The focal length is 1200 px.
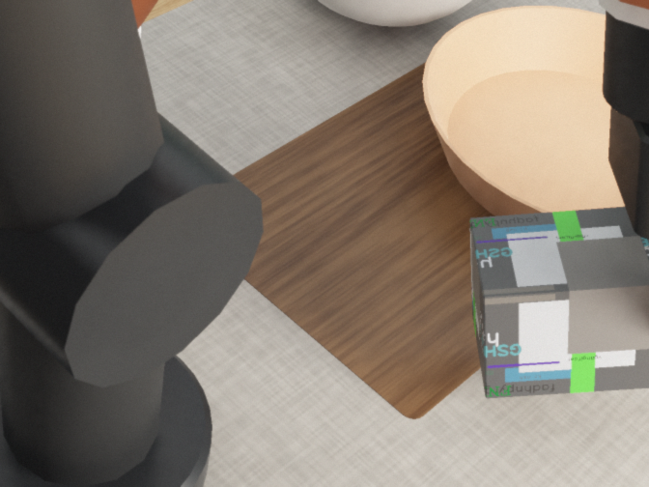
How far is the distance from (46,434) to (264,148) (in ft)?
1.074

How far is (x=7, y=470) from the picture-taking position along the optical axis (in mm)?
597

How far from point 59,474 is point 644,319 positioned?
0.311 metres

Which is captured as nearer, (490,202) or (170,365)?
(170,365)

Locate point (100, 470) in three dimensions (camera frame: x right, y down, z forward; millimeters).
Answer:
(-110, 112, 592)

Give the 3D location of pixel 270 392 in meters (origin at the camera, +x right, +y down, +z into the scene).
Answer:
(-0.031, 0.086, 0.698)

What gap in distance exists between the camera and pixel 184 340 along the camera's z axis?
52.6 centimetres

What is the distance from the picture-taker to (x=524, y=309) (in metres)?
0.633

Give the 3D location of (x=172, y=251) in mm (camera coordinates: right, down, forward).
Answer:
(-60, 3, 471)

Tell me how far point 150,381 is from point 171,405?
0.077 meters

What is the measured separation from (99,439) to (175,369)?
91 millimetres

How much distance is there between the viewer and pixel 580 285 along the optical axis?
0.629 meters

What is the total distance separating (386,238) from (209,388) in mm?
173

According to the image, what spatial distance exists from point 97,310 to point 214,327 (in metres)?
0.269

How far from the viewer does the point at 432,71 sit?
2.826 ft

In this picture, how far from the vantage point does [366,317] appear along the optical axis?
74.7 cm

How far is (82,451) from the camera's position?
57.4 cm

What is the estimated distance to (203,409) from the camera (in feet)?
2.100

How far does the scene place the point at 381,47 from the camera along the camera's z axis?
939mm
